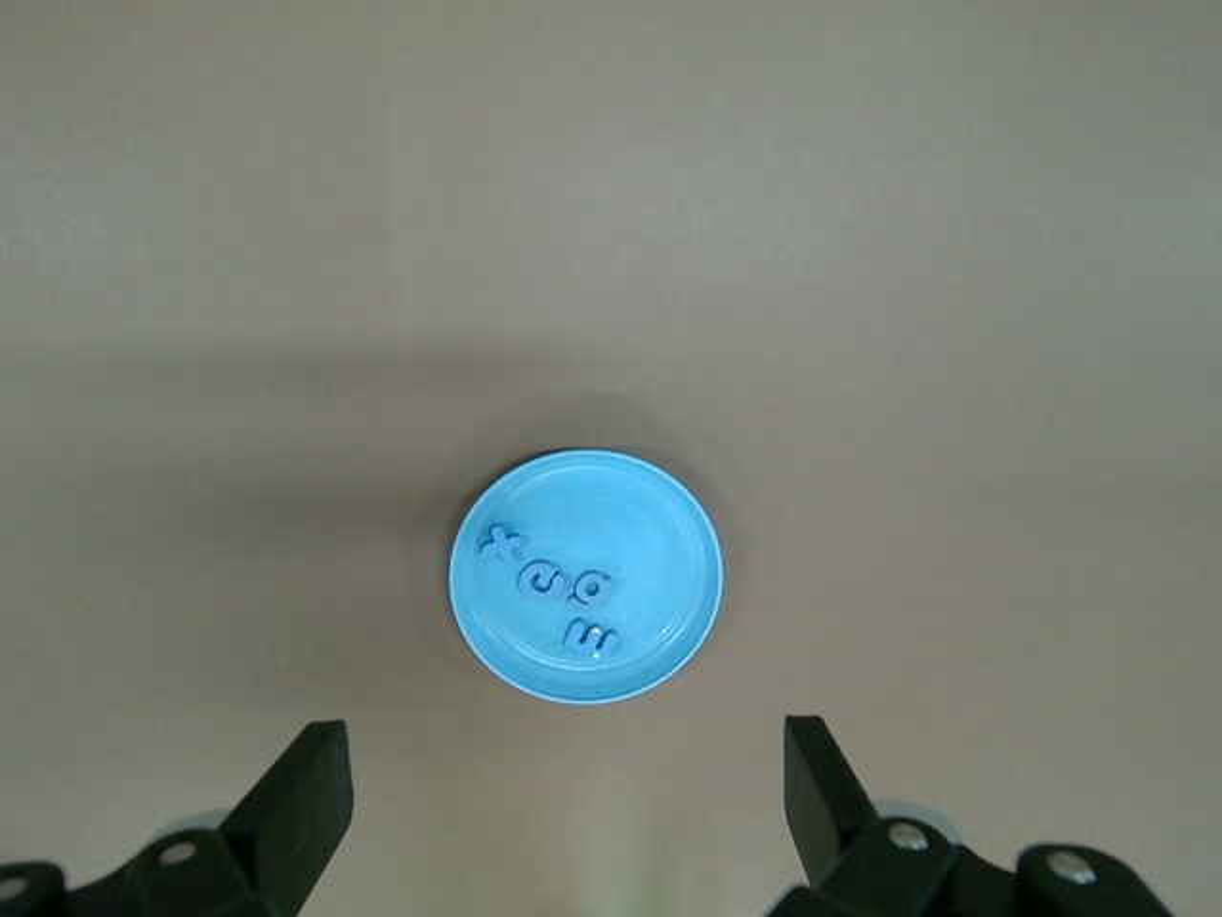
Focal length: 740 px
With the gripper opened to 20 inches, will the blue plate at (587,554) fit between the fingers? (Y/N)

Y

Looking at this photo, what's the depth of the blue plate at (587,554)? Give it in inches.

about 21.7 inches

